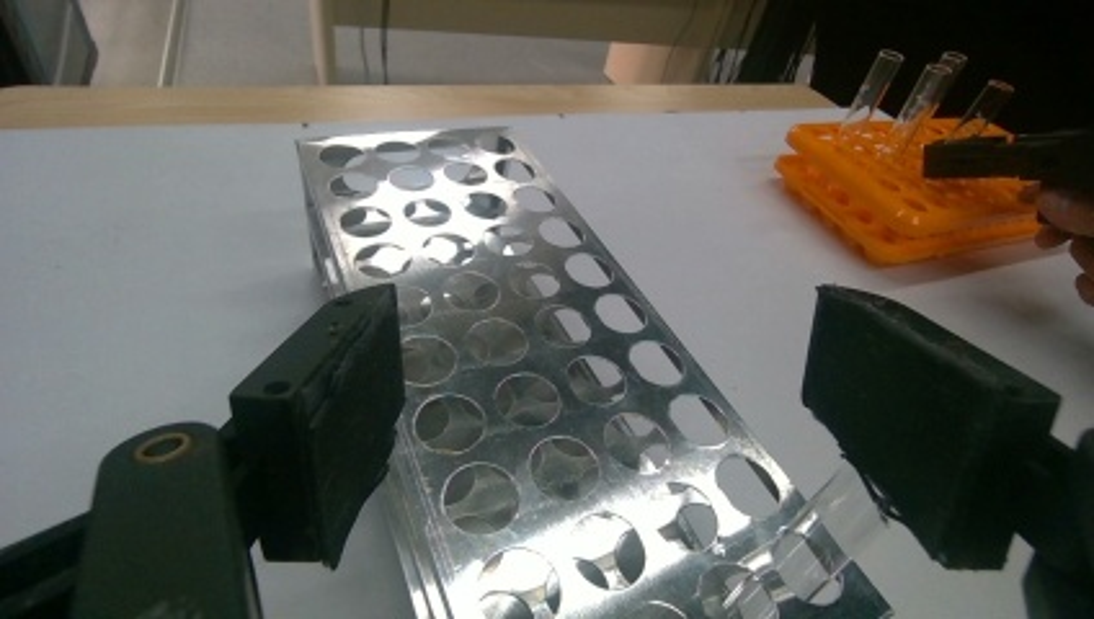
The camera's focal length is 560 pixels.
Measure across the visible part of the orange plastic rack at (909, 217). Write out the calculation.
Real span ≈ 15.9 cm
Edges: (799, 196), (1021, 187)
Span in pixels = √((1021 - 799)² + (196 - 187)²) = 222 px
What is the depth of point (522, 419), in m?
0.156
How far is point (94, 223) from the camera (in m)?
0.281
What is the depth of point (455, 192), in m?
0.229
